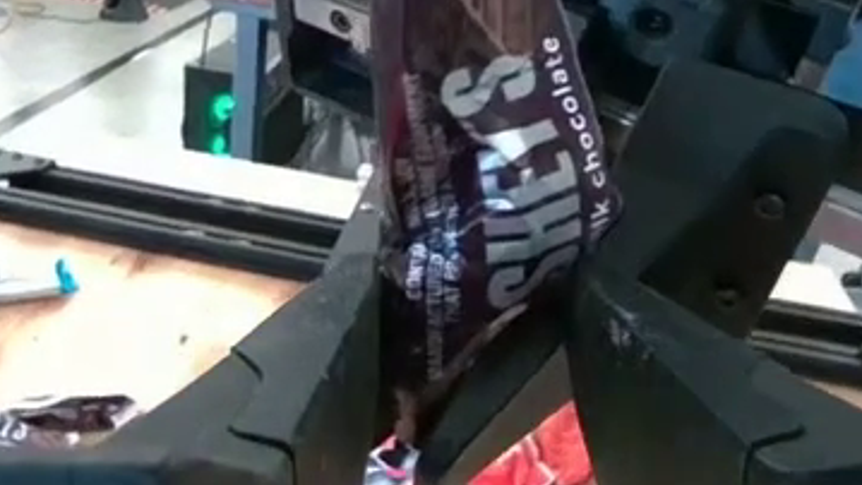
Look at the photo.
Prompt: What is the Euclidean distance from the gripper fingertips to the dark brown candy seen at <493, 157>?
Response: 2.2 cm

